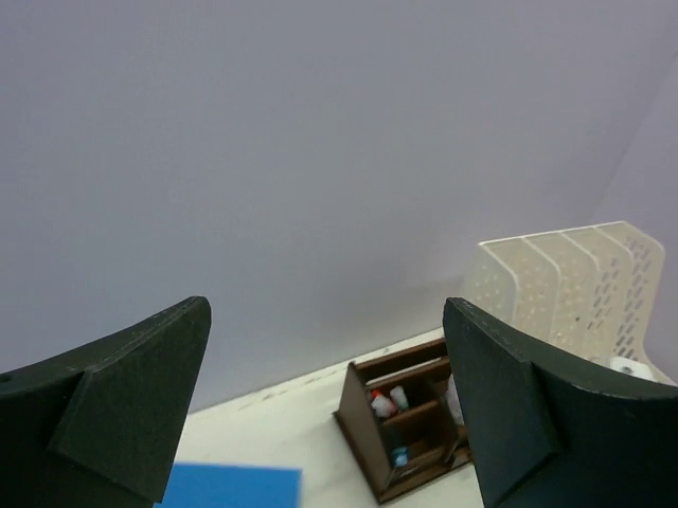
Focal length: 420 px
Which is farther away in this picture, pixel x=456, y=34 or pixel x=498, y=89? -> Pixel x=498, y=89.
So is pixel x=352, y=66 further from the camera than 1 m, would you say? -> No.
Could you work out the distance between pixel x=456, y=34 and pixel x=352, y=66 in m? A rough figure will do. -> Approximately 0.14 m.
